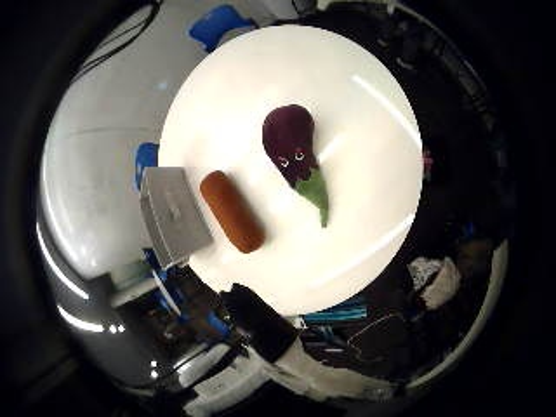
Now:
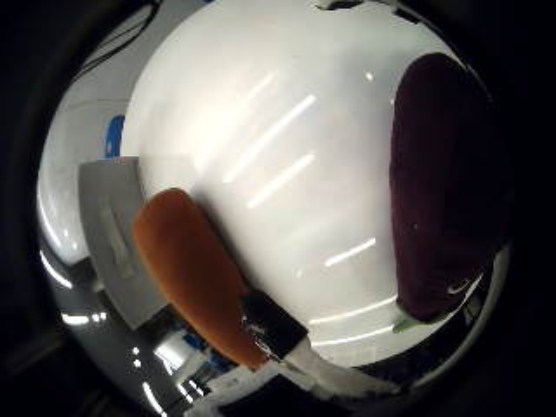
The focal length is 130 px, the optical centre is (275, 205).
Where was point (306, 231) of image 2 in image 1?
[262, 175]
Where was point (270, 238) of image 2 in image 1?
[252, 182]
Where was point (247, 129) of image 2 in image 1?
[242, 148]
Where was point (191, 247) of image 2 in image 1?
[226, 184]
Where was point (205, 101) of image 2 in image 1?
[226, 139]
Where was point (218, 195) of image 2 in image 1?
[234, 172]
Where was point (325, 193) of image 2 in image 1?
[265, 161]
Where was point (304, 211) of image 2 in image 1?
[260, 168]
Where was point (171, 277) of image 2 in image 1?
[218, 193]
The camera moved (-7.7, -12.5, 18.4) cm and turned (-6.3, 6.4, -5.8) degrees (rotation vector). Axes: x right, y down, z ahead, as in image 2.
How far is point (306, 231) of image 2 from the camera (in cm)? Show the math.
Same point in image 1: (262, 175)
Lens distortion: small
Corrected for the turn = (262, 175) rotated by (6.3, -6.4, 5.8) degrees = (250, 157)
Disparity in y = 157 - 231 = -74 px
Pixels from centre = 157 - 205 = -48 px
Depth = (focal length * move down - pixels from centre * move ahead) / disparity = (130 * (-12.5) - (-48) * 18.4) / (-74) = (-1625 - (-883.2)) / (-74) = -741.8 / (-74) = 10.0 cm
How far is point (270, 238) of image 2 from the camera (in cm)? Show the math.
Same point in image 1: (252, 182)
Lens distortion: small
Corrected for the turn = (252, 182) rotated by (6.3, -6.4, 5.8) degrees = (239, 163)
Disparity in y = 163 - 238 = -75 px
Pixels from centre = 163 - 205 = -42 px
Depth = (focal length * move down - pixels from centre * move ahead) / disparity = (130 * (-12.5) - (-42) * 18.4) / (-75) = (-1625 - (-772.8)) / (-75) = -852.2 / (-75) = 11.4 cm
